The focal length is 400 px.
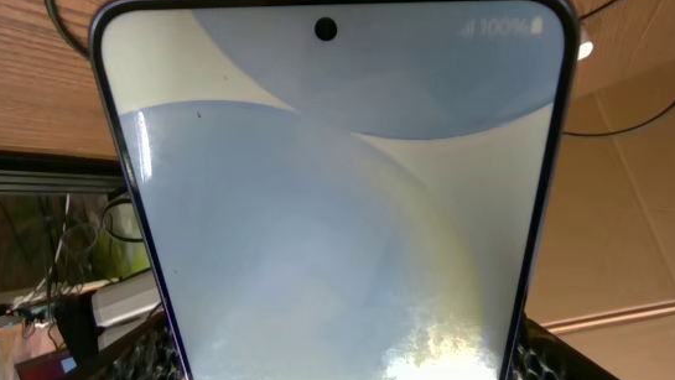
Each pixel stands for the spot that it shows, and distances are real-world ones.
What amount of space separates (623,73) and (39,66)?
877 millimetres

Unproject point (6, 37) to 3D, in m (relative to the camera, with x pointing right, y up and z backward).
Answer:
(-0.194, 0.090, -0.242)

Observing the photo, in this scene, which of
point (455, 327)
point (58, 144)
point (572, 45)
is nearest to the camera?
point (572, 45)

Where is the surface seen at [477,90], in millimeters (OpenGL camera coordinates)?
(22, 16, -63)

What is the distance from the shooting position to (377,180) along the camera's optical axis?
0.232 feet

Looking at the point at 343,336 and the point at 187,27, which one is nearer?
the point at 187,27

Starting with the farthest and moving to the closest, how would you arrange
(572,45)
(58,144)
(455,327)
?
(58,144), (455,327), (572,45)

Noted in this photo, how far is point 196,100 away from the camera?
0.066 meters

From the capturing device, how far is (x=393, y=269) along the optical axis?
0.078 metres

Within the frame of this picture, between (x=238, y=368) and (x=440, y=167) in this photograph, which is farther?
(x=238, y=368)

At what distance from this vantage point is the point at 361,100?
65mm

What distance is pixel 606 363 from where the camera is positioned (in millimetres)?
766

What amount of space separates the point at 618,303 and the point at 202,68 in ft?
3.054

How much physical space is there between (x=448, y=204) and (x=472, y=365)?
0.133ft

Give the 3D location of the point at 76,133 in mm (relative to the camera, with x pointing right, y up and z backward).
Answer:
(-237, 52, -371)

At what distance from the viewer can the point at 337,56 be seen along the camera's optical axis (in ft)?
0.203

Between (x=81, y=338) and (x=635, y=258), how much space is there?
963mm

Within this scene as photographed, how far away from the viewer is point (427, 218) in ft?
0.240

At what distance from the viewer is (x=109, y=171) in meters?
0.442

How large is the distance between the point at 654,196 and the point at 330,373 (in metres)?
0.892

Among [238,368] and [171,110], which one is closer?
[171,110]

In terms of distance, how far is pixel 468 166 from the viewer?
0.068 m
